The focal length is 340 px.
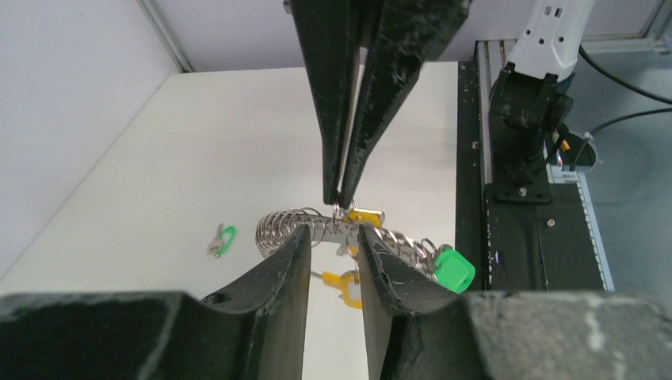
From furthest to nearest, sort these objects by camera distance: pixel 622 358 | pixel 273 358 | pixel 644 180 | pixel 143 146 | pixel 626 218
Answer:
pixel 143 146, pixel 644 180, pixel 626 218, pixel 273 358, pixel 622 358

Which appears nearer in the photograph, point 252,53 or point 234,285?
point 234,285

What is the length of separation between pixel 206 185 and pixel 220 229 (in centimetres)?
10.6

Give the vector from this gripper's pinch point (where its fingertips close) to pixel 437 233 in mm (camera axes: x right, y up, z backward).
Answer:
(135, -38, -311)

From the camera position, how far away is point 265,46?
810mm

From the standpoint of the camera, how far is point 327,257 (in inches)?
18.36

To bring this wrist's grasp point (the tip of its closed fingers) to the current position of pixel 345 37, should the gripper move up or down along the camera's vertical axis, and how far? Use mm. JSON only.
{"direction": "up", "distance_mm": 66}

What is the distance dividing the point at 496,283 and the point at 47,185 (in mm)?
751

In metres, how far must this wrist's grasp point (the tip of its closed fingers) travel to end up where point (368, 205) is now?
0.36

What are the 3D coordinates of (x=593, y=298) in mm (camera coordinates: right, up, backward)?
(25, -11, -34)

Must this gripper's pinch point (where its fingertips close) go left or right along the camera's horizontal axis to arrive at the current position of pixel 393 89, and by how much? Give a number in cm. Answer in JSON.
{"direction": "right", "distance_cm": 2.1}

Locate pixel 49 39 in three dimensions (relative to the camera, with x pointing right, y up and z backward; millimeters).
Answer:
(-509, 269, -596)

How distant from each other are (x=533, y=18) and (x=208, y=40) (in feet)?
2.39

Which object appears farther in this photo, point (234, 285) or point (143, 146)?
point (143, 146)

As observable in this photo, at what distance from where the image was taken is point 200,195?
1.921ft

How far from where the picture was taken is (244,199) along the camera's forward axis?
0.56 meters

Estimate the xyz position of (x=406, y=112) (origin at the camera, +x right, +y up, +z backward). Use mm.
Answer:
(123, 146, -617)

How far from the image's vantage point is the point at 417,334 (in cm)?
4.7

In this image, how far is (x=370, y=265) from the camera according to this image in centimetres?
10.0

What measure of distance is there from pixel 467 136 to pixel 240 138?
0.41m

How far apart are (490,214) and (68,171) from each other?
74.5cm

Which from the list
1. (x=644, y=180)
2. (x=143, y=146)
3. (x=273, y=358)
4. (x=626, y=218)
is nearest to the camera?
(x=273, y=358)

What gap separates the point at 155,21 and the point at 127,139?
0.30 metres

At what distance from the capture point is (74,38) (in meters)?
0.64

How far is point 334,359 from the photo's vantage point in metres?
0.39

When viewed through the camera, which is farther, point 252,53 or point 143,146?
point 252,53

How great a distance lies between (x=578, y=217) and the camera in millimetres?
428
